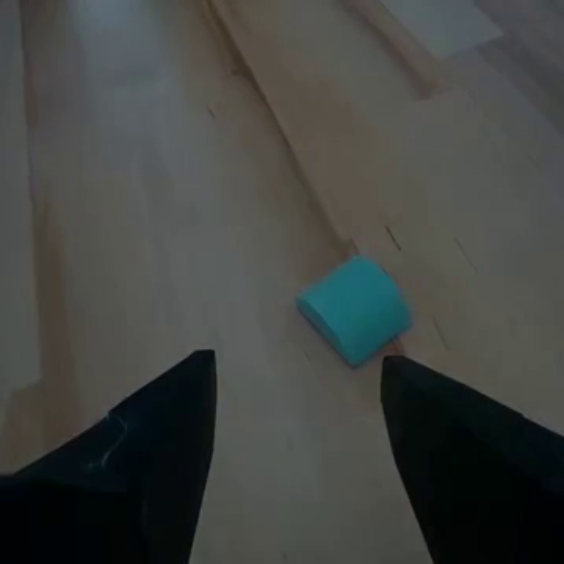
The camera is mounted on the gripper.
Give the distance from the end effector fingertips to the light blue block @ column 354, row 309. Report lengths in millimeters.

81

